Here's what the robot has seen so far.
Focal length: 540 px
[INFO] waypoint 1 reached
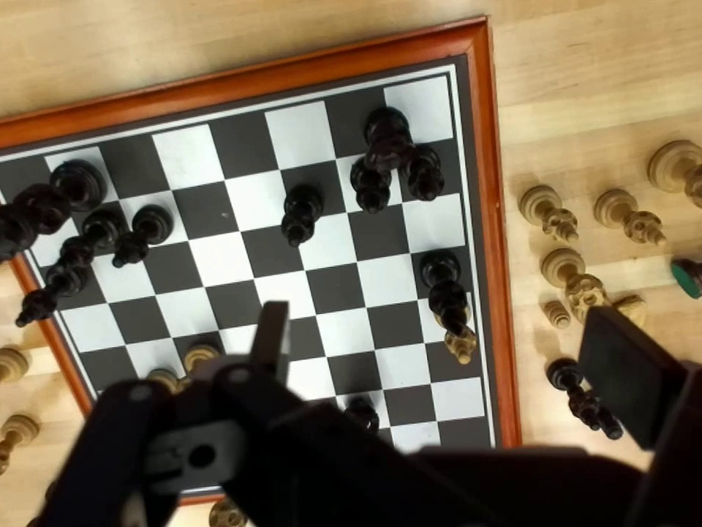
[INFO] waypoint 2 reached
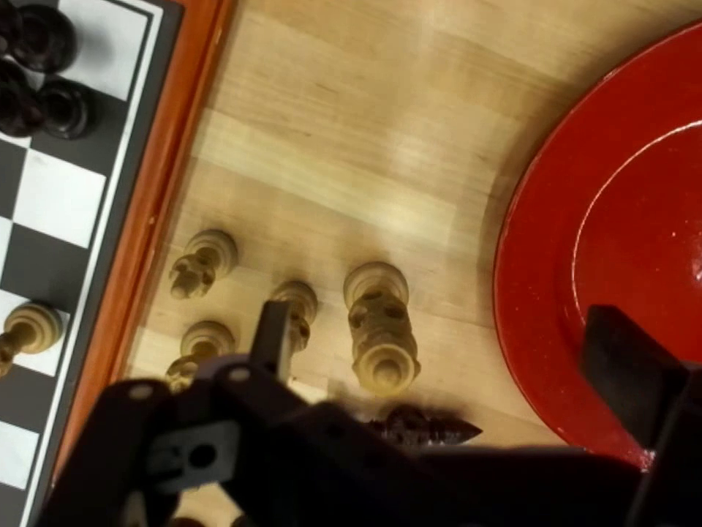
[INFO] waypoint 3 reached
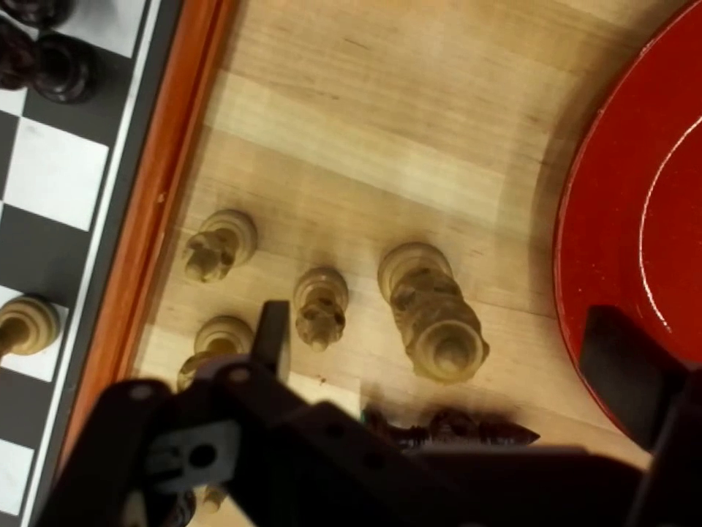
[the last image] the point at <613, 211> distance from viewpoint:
24.7 centimetres
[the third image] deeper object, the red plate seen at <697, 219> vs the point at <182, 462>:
the red plate seen at <697, 219>
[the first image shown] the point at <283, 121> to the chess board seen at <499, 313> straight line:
21.7 centimetres
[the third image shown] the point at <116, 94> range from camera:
22.8 centimetres
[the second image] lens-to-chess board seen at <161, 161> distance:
26.6 centimetres
